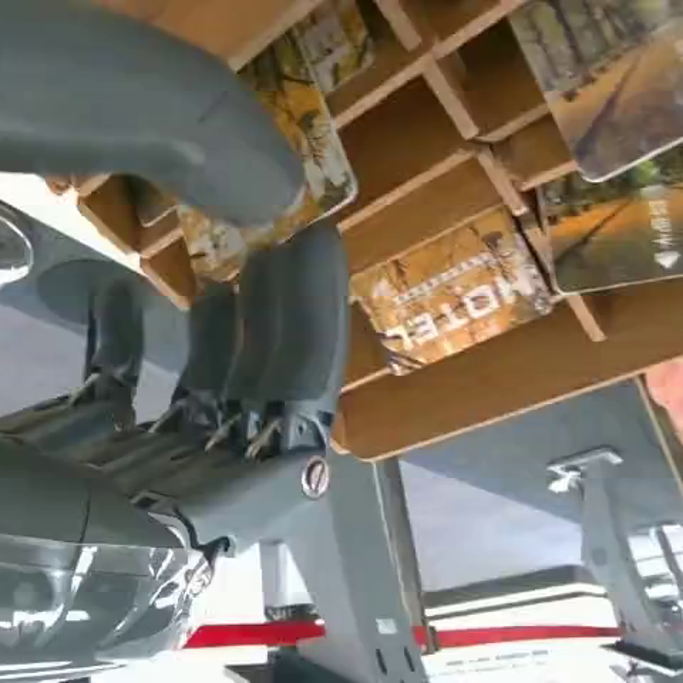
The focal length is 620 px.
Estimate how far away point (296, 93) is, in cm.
16.4
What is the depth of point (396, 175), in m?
0.17
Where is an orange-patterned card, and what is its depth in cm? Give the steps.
Position in the image: (458, 290)
Endpoints: (376, 328), (533, 256)
Size in pixels = sqrt((533 - 376)**2 + (328 - 256)**2) = 173 px
Actual size ~ 5.4 cm
Distance = focal length * actual size / size in pixels = 620 * 5.4 / 173 = 19.4 cm
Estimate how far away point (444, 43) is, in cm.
14.9
